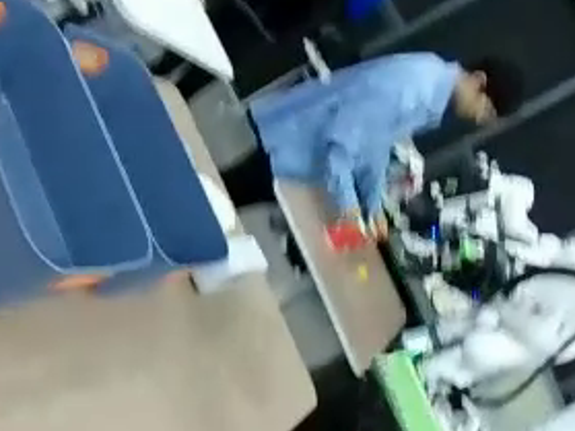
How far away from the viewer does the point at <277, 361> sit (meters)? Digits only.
1.123
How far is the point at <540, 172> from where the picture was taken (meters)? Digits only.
4.290
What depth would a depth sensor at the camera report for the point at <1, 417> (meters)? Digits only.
0.519
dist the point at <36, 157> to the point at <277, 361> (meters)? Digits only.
0.548
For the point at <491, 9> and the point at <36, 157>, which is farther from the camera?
point at <491, 9>
